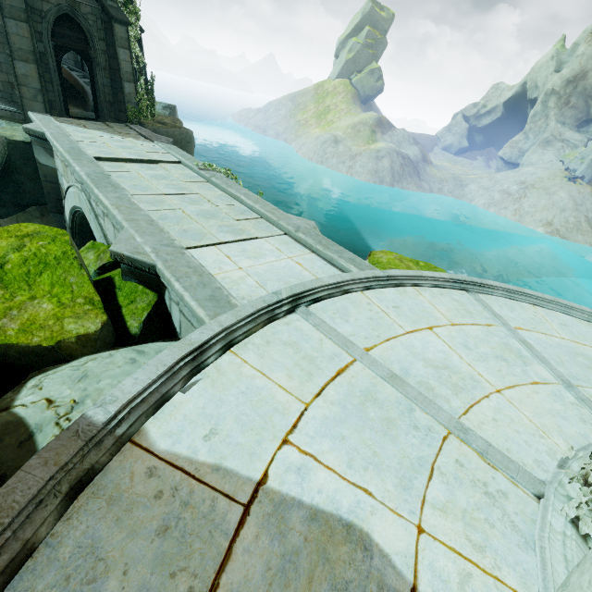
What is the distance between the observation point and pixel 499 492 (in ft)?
10.2

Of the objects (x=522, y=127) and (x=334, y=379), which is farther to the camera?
(x=522, y=127)

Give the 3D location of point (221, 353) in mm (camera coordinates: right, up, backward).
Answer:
(-958, -743, -3807)

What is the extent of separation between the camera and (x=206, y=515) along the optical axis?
2418mm

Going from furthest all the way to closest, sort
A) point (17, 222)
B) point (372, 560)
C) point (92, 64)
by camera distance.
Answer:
point (92, 64) → point (17, 222) → point (372, 560)

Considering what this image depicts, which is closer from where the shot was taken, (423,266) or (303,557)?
(303,557)

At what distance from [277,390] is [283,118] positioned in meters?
69.0

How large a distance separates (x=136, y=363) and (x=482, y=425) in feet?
15.5

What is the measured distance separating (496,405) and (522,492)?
1.20 m

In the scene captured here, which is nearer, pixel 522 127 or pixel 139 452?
pixel 139 452

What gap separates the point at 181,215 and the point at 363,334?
5332 mm

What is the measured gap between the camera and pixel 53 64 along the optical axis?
11.8 meters

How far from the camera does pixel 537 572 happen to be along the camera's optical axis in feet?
8.46

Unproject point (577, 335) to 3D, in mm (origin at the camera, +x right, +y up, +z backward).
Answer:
(6115, -853, -6426)

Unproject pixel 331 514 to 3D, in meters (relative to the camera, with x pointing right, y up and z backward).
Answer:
(0.31, -1.93, -2.62)

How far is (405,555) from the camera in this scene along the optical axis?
2.49 metres

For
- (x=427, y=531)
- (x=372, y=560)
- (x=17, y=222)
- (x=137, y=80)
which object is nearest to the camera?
(x=372, y=560)

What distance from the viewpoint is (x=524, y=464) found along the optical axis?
3.46 m

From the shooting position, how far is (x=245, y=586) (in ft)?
6.98

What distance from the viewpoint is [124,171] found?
8961 mm

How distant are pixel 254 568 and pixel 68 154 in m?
10.7

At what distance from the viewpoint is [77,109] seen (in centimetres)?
1490

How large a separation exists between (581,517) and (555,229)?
1941 inches
